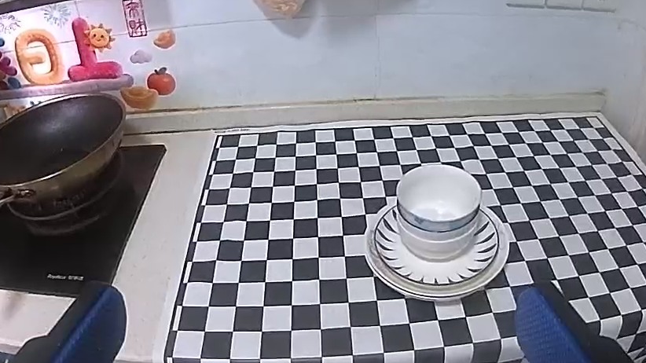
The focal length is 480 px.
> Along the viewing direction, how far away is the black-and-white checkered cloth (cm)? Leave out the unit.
60.8
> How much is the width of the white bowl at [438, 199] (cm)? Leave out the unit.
12.3
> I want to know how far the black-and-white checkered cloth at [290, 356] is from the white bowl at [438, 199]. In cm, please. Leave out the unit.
30.6
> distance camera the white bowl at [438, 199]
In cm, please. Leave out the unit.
68.7
